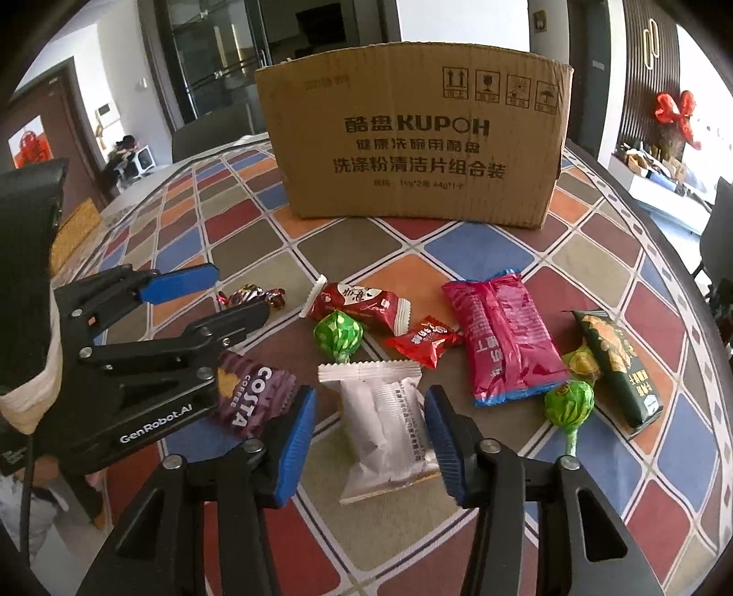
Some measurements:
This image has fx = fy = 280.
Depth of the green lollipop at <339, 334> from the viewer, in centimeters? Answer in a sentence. The green lollipop at <339, 334> has a depth from the camera of 14.1 cm.
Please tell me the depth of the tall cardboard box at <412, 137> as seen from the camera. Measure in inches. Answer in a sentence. Along the camera's viewing axis, the tall cardboard box at <412, 137> is 6.7 in out.
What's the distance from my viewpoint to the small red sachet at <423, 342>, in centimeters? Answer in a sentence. Along the camera's viewing axis, the small red sachet at <423, 342> is 13.5 cm out.
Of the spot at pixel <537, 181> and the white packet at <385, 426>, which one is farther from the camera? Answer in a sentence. Comparing the white packet at <385, 426> with the spot at pixel <537, 181>, the object at greater depth is the spot at pixel <537, 181>.
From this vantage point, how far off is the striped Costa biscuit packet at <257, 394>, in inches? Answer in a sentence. Measured from the camera, the striped Costa biscuit packet at <257, 394> is 5.5 in away.
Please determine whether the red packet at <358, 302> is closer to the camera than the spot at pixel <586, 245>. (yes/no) yes
